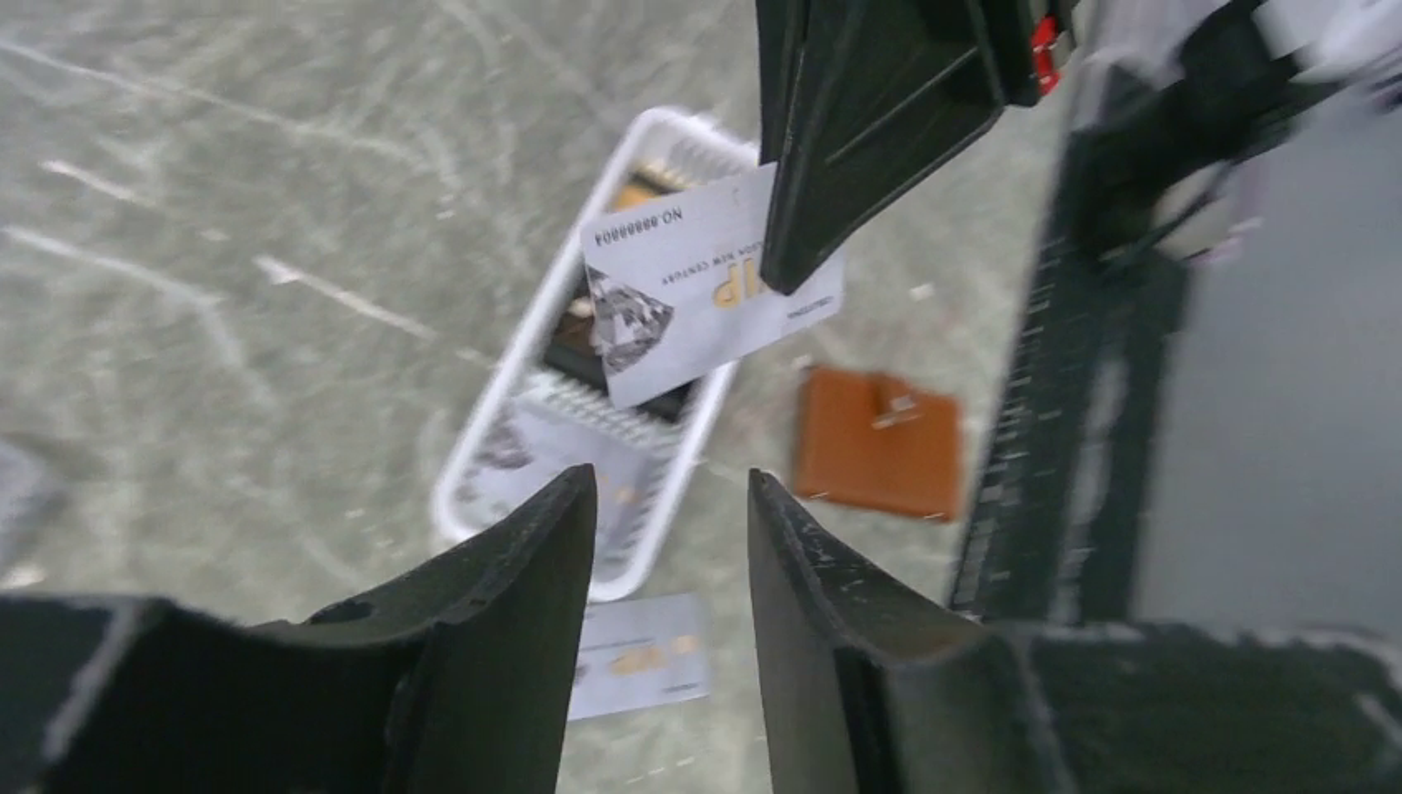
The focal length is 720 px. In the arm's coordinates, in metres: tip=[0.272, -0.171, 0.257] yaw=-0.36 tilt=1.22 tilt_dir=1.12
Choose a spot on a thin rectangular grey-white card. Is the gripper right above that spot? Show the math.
Thin rectangular grey-white card: pixel (705, 285)
Spot straight below the gripper: (572, 575)
Offset right in the image ≈ 0.014 m
Offset up in the image ≈ 0.061 m
Image right, in the arm's axes = (cos(yaw), sin(yaw)) = (cos(-0.36), sin(-0.36)) = (0.936, -0.352)
Image up, in the arm's axes = (-sin(yaw), cos(yaw)) = (0.352, 0.936)
Move = offset right * image right + offset up * image up = 0.014 * (0.936, -0.352) + 0.061 * (0.352, 0.936) = (0.035, 0.052) m
Target = tip + move = (0.272, -0.171) + (0.035, 0.052) = (0.307, -0.119) m
Distance to move = sqrt(0.035^2 + 0.052^2) = 0.063 m
Lined up (within 0.02 m)? 0.063 >= 0.02, so no
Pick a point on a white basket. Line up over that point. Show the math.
White basket: pixel (493, 434)
Spot straight below the gripper: (572, 575)
Offset right in the image ≈ -0.048 m
Offset up in the image ≈ 0.070 m
Image right, in the arm's axes = (cos(yaw), sin(yaw)) = (cos(-0.36), sin(-0.36)) = (0.936, -0.352)
Image up, in the arm's axes = (-sin(yaw), cos(yaw)) = (0.352, 0.936)
Move = offset right * image right + offset up * image up = -0.048 * (0.936, -0.352) + 0.070 * (0.352, 0.936) = (-0.020, 0.082) m
Target = tip + move = (0.272, -0.171) + (-0.020, 0.082) = (0.252, -0.089) m
Distance to move = sqrt((-0.020)^2 + 0.082^2) = 0.084 m
Already lined up (within 0.02 m)? 0.084 >= 0.02, so no
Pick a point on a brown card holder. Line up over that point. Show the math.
Brown card holder: pixel (877, 444)
Spot straight below the gripper: (572, 575)
Offset right in the image ≈ 0.174 m
Offset up in the image ≈ 0.080 m
Image right, in the arm's axes = (cos(yaw), sin(yaw)) = (cos(-0.36), sin(-0.36)) = (0.936, -0.352)
Image up, in the arm's axes = (-sin(yaw), cos(yaw)) = (0.352, 0.936)
Move = offset right * image right + offset up * image up = 0.174 * (0.936, -0.352) + 0.080 * (0.352, 0.936) = (0.191, 0.014) m
Target = tip + move = (0.272, -0.171) + (0.191, 0.014) = (0.463, -0.157) m
Distance to move = sqrt(0.191^2 + 0.014^2) = 0.192 m
Already lined up (within 0.02 m)? 0.192 >= 0.02, so no
